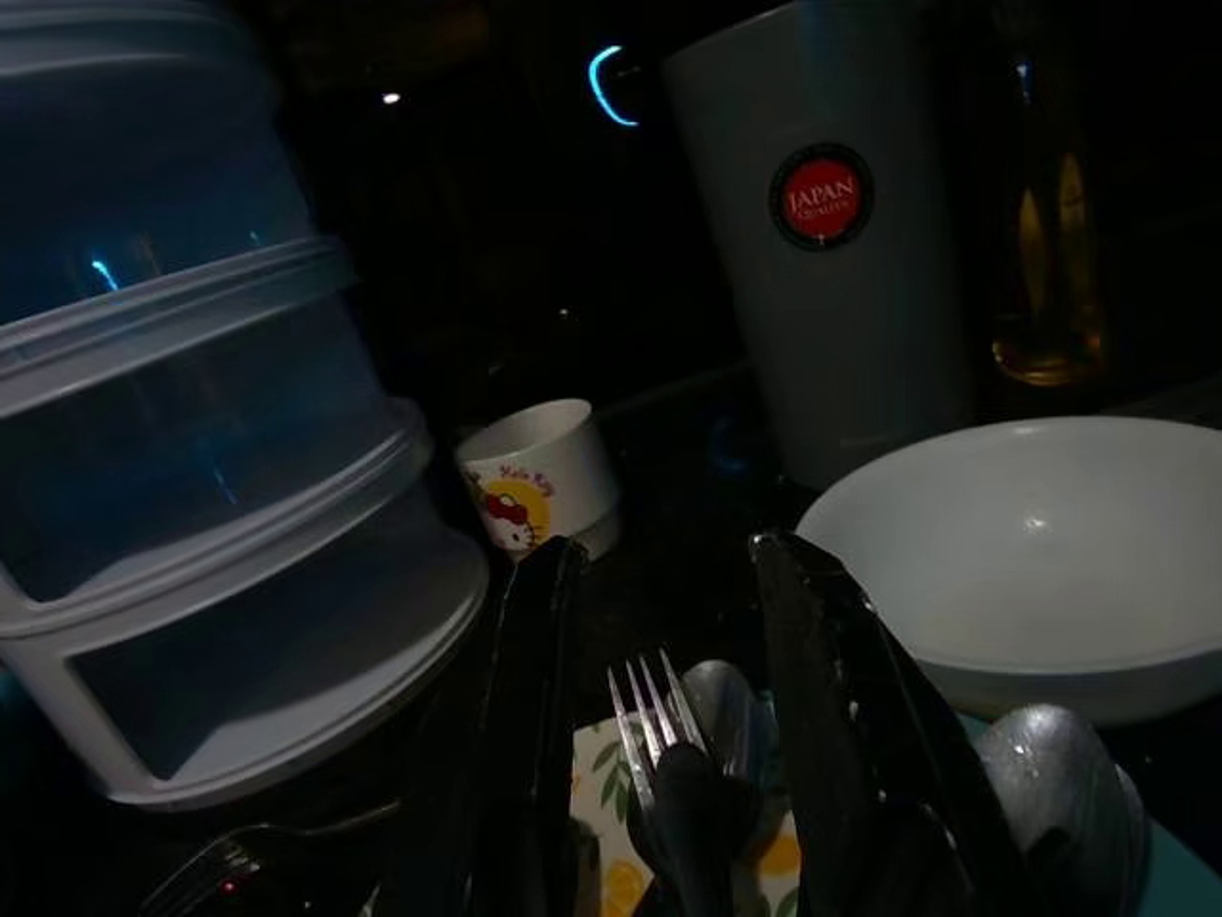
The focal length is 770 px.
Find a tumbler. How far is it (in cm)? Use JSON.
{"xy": [842, 232], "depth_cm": 36.6}
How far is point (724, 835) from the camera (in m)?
0.192
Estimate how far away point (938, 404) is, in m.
0.406
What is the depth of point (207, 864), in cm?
24.3
